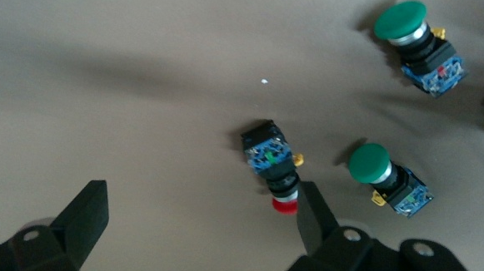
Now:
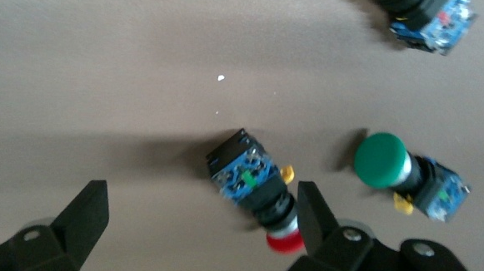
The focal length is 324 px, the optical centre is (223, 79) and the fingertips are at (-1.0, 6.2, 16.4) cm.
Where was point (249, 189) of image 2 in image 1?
[269, 164]
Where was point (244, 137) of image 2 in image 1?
[272, 127]
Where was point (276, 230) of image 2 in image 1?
[281, 196]
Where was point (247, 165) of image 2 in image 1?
[271, 147]
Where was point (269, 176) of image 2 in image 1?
[285, 158]
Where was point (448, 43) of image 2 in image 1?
[439, 90]
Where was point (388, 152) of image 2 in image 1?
[376, 159]
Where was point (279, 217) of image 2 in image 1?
[285, 188]
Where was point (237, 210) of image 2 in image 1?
[256, 177]
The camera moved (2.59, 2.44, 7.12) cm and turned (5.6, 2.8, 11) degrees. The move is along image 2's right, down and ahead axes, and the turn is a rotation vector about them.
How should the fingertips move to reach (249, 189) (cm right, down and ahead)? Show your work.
Match in image 1: (269, 164)
Lens distortion: small
With the camera's turn undone = (269, 164) rotated by (-5.6, -2.8, -11) degrees = (273, 189)
Parallax in x = 273 - 249 = 24 px
Pixels from centre = 273 - 223 = 50 px
Depth = (focal length * move right - pixels from centre * move ahead) / parallax = (324 * 2.59 - 50 * 7.12) / 24 = (839.16 - 356) / 24 = 483.16 / 24 = 20.1 cm
Right of the camera = (x - centre x) * depth / focal length = (249 - 223) * 20.1 / 324 = 1.6 cm
Down from the camera = (y - centre y) * depth / focal length = (189 - 79) * 20.1 / 324 = 6.8 cm
Offset = (right, down, depth) - fingertips = (1.6, 6.8, 20.1) - (-1.0, 6.2, 16.4) = (2.6, 0.6, 3.7) cm
Between the fingers? no
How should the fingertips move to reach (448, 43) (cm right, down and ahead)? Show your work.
Match in image 1: (439, 90)
Lens distortion: small
With the camera's turn undone = (439, 90) rotated by (-5.6, -2.8, -11) degrees = (418, 82)
Parallax in y = 82 - 43 = 39 px
Pixels from centre = 82 - 79 = 3 px
Depth = (focal length * move down - pixels from centre * move ahead) / parallax = (324 * 2.44 - 3 * 7.12) / 39 = (790.56 - 21.36) / 39 = 769.2 / 39 = 19.7 cm
Right of the camera: about 13.9 cm
Down from the camera: about -2.2 cm
Offset = (right, down, depth) - fingertips = (13.9, -2.2, 19.7) - (-1.0, 6.2, 16.4) = (14.9, -8.4, 3.3) cm
Between the fingers? no
